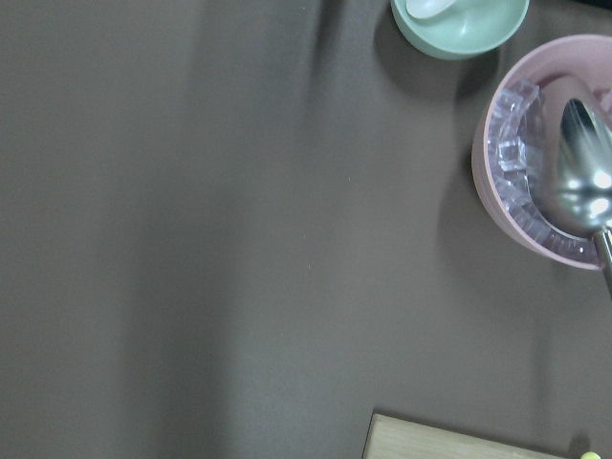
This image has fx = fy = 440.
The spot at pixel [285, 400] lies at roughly 436 mm from the camera.
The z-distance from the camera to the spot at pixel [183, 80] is 452 mm.
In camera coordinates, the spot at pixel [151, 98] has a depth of 448 mm.
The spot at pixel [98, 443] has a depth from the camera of 422 mm.
